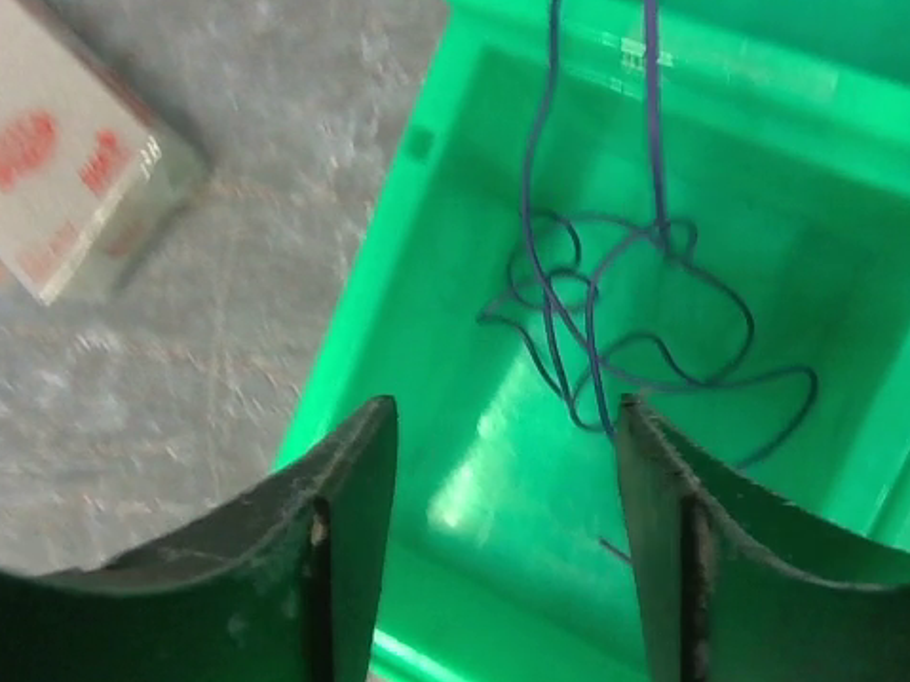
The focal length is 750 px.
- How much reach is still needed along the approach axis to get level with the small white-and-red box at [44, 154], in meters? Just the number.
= 0.124
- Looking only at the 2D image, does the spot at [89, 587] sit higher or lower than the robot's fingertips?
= Lower.
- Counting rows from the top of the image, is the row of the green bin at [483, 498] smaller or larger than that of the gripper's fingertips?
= Larger.
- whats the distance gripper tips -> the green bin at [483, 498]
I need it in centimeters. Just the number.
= 9.7
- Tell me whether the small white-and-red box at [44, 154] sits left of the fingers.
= Yes.
